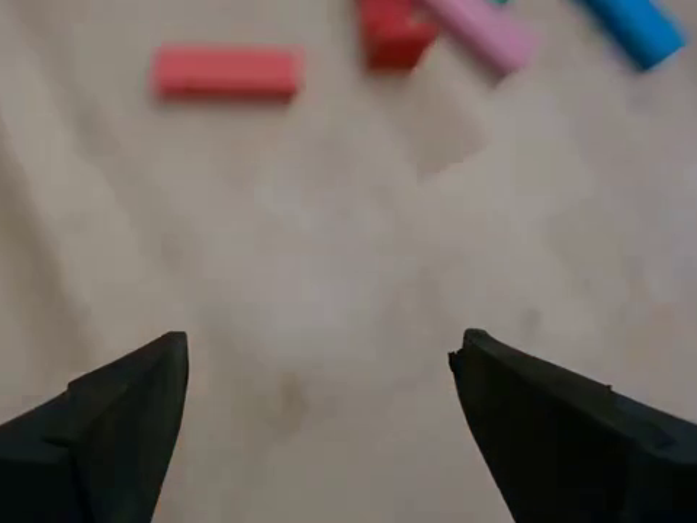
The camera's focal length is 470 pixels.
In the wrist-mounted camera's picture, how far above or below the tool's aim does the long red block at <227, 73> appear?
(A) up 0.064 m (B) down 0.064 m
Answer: (A) up 0.064 m
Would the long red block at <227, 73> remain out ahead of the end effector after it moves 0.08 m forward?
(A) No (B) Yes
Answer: (B) Yes
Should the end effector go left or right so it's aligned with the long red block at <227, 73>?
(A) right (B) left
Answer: (B) left
